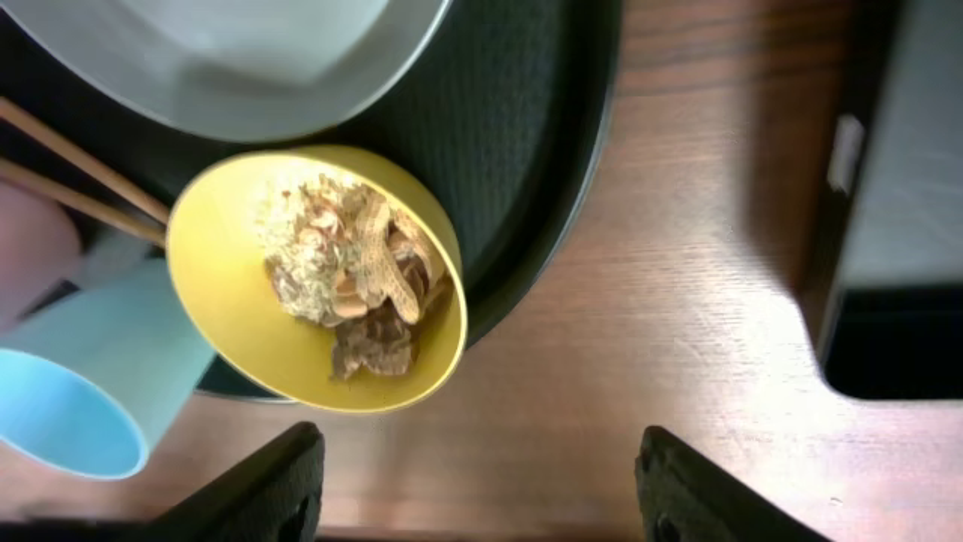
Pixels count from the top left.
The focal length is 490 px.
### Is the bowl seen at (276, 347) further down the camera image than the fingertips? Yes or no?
No

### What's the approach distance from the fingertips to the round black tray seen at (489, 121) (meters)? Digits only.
0.121

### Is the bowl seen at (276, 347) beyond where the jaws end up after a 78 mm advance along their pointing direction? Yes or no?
Yes

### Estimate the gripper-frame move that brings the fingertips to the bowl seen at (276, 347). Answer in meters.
0.094 left / 0.055 down / 0.118 forward

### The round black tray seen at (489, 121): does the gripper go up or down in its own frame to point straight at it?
up

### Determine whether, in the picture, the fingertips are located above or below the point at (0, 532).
Above

